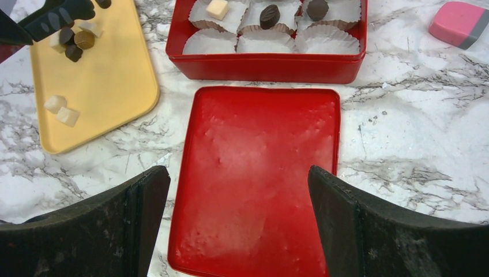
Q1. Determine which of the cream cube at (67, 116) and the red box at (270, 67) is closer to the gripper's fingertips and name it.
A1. the red box

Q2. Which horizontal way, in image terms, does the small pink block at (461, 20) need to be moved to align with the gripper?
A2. left

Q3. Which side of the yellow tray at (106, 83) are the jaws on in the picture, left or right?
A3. right

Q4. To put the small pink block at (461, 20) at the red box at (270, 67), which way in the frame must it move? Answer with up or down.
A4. down

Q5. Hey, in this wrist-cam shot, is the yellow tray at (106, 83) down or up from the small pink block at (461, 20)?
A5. down

